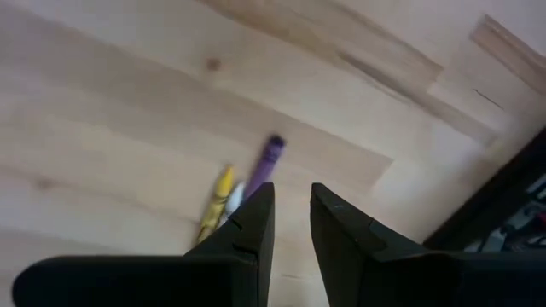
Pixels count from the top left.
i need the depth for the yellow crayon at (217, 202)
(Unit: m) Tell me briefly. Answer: The yellow crayon at (217, 202) sits 0.173 m from the camera.
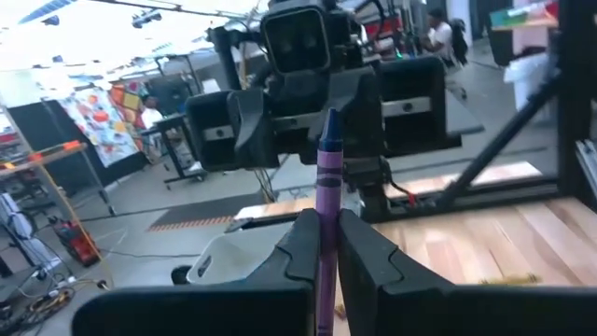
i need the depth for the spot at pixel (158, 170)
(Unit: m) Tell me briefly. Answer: The spot at pixel (158, 170) sits 5.445 m from the camera.
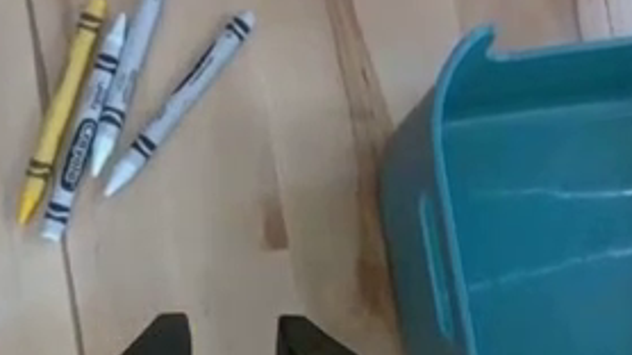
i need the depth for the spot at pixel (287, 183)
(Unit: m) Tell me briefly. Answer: The spot at pixel (287, 183) sits 0.298 m from the camera.
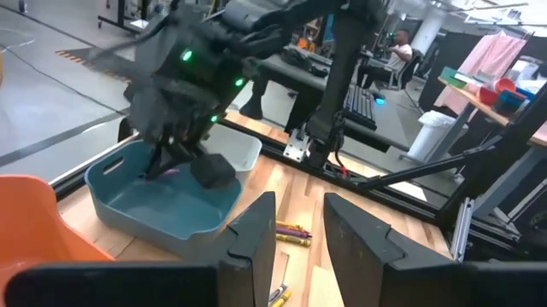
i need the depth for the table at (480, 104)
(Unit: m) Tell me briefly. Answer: The table at (480, 104) sits 2.262 m from the camera.
